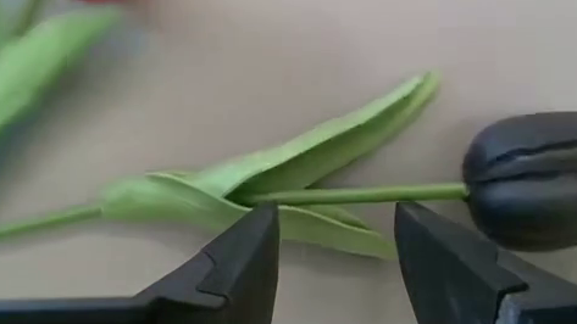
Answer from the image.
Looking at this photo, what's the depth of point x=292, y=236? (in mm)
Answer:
~127 millimetres
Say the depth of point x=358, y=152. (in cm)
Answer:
~12.5 centimetres
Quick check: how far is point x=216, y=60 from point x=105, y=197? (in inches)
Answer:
~2.4 inches
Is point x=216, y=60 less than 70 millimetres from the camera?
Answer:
no
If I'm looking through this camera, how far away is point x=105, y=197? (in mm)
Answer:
~139 millimetres
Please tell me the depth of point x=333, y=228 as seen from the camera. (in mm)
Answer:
~124 millimetres
